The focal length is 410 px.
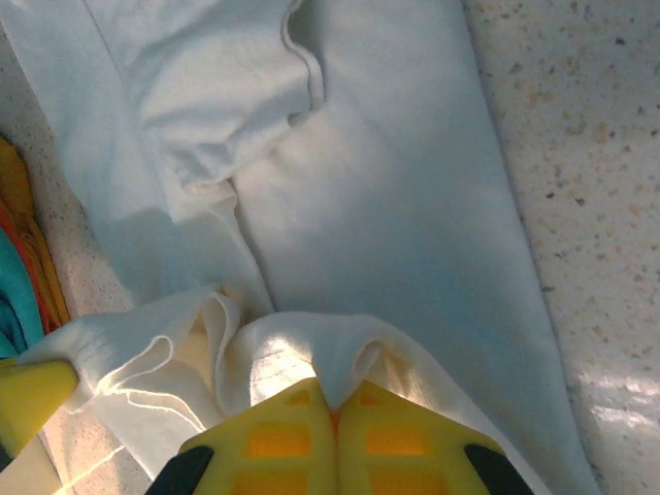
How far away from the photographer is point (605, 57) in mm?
109

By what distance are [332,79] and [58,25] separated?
170 millimetres

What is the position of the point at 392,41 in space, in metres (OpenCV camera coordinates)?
(0.020, -0.070, 0.133)

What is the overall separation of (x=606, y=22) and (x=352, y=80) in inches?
2.99

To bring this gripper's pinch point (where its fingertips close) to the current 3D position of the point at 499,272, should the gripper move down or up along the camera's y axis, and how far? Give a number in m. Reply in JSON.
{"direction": "up", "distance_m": 0.027}

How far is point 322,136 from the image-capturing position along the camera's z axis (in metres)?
0.16

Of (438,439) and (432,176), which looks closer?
(438,439)

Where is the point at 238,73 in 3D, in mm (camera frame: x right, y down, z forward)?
(-35, -67, 152)

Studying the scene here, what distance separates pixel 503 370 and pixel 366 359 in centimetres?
8.2

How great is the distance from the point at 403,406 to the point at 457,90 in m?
0.10

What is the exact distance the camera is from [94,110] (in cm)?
21.8

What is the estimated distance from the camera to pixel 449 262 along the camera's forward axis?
149mm

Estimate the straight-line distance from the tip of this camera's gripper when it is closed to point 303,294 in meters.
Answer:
0.09

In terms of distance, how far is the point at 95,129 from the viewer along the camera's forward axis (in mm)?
221

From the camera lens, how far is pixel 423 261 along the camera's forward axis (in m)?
0.15

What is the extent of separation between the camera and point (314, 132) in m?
0.16

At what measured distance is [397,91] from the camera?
13.8cm

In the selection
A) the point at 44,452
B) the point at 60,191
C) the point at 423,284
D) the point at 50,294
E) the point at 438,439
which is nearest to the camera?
the point at 438,439

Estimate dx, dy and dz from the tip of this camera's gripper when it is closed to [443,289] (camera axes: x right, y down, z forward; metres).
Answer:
(0.041, -0.020, 0.060)

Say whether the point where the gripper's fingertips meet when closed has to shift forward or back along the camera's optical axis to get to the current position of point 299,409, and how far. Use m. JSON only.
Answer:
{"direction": "back", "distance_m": 0.017}

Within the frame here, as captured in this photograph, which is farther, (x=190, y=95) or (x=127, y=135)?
(x=127, y=135)

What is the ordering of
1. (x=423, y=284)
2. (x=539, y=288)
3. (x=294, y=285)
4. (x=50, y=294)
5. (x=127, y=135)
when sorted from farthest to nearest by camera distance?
(x=50, y=294) > (x=127, y=135) > (x=294, y=285) > (x=423, y=284) > (x=539, y=288)

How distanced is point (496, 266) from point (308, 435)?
0.321 feet

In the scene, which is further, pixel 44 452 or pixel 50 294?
pixel 44 452

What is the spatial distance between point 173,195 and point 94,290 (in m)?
0.15

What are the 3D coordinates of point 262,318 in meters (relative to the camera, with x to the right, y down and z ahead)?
(-0.031, 0.029, 0.179)

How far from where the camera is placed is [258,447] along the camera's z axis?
6.9 centimetres
